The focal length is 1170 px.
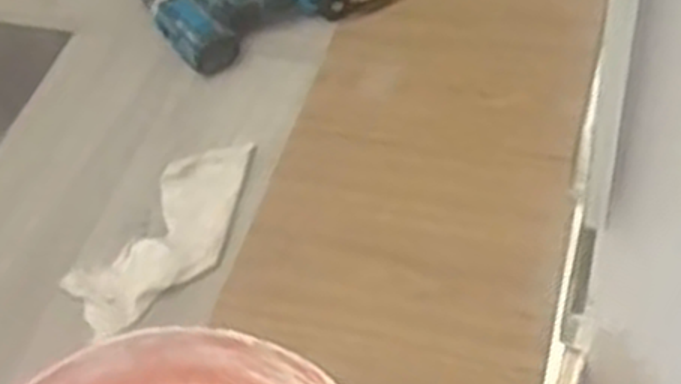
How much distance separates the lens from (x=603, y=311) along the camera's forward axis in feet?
1.693

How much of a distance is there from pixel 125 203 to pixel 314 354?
0.269 metres

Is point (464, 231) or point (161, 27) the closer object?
point (464, 231)

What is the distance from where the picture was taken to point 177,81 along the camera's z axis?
4.219ft

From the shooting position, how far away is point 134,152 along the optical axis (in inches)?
47.40

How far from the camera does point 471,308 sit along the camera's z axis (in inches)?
41.29

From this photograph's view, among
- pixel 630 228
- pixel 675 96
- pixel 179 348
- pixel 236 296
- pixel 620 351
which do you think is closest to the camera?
pixel 675 96

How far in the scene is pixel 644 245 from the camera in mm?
484

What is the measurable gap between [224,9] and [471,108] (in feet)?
1.008

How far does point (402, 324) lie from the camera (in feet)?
3.394

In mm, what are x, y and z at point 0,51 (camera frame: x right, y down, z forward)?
(-389, -160, 1320)

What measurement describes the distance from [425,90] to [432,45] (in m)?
0.075

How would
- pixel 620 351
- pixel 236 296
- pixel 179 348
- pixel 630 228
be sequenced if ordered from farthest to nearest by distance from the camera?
1. pixel 236 296
2. pixel 179 348
3. pixel 620 351
4. pixel 630 228

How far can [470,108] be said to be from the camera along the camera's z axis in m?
1.232

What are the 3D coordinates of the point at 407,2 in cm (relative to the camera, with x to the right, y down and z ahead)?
(7.8, -22.2, 136.0)

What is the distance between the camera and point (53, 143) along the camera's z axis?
1.212m

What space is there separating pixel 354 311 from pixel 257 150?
0.775 ft

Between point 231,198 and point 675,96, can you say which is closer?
point 675,96

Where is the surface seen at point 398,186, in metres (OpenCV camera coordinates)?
(0.057, -0.005, 1.157)

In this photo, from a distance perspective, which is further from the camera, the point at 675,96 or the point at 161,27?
the point at 161,27

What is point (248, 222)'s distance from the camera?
1.133 metres

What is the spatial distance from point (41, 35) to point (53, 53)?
0.044m

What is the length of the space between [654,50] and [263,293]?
0.692 m
